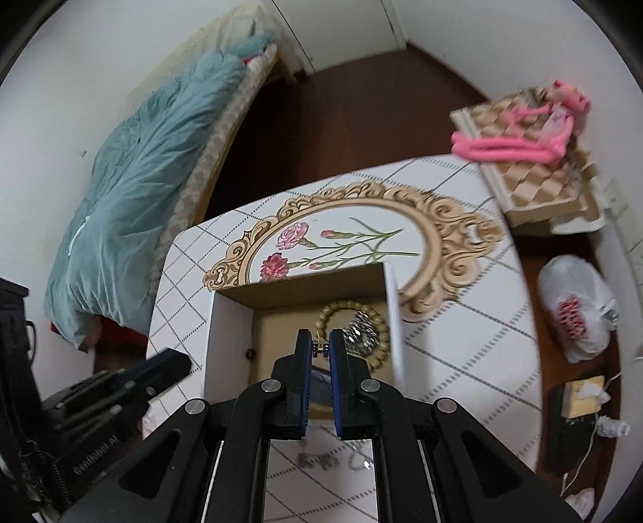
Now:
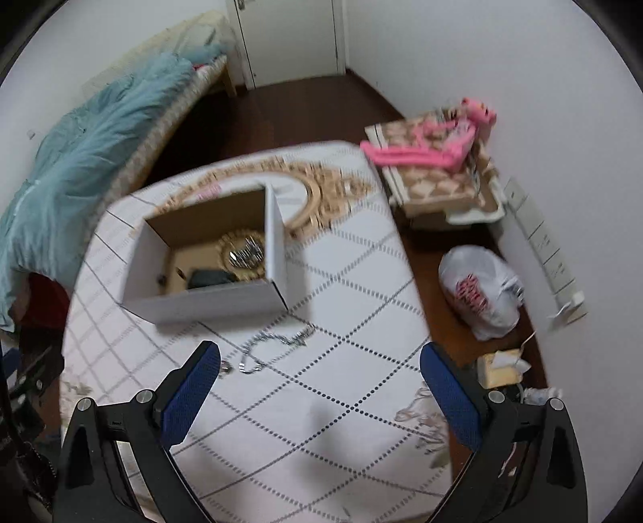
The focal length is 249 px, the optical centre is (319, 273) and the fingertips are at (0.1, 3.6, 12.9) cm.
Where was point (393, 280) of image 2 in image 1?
[523, 371]
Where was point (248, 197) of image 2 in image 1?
[359, 272]
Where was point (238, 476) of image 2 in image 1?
out of view
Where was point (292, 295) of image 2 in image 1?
[413, 388]
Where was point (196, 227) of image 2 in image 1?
[287, 298]
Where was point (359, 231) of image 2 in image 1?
[490, 303]
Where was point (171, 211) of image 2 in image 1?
[258, 283]
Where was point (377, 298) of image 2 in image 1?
[504, 395]
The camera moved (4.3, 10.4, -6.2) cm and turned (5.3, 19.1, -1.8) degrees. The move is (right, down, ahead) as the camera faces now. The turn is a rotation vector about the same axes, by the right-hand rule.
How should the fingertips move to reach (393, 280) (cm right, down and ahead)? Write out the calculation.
In image 1: (523, 371)
Lens distortion: too large to triangulate
Depth ≈ 26.2 cm
Right of the camera ≈ 8.0 cm
Down from the camera ≈ 0.8 cm
Offset = (right, down, depth) − fingertips = (8.0, 0.8, 26.2) − (0.1, 3.6, 12.9) = (7.9, -2.8, 13.3) cm
Between the fingers? no
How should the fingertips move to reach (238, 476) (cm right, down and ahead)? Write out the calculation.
In image 1: out of view, so can't triangulate
Depth ≈ 17.2 cm
Right of the camera ≈ -7.9 cm
Down from the camera ≈ 19.8 cm
Offset = (right, down, depth) − fingertips = (-7.9, 19.8, 17.2) − (0.1, 3.6, 12.9) = (-8.0, 16.2, 4.3) cm
Between the fingers? no
